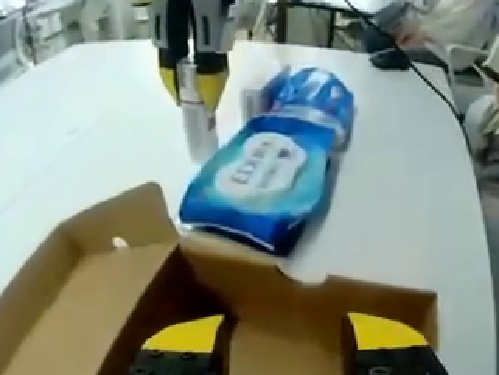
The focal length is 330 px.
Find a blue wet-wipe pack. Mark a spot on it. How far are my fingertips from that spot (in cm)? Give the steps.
Where the fingertips would meet: at (281, 299), depth: about 12.4 cm
Blue wet-wipe pack: at (255, 192), depth: about 29.7 cm
Forward = object depth - fingertip depth = 29.7 - 12.4 = 17.3 cm
Right of the fingertips: about -2.6 cm
Down from the fingertips: about -3.3 cm
Straight-line distance = sqrt(forward^2 + right^2 + down^2) = sqrt(17.3^2 + (-2.6)^2 + (-3.3)^2) = 17.8 cm
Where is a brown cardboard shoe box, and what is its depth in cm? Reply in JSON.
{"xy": [62, 332], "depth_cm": 16.3}
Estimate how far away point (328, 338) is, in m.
0.208
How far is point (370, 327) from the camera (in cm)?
9.6
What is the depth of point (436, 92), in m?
0.569
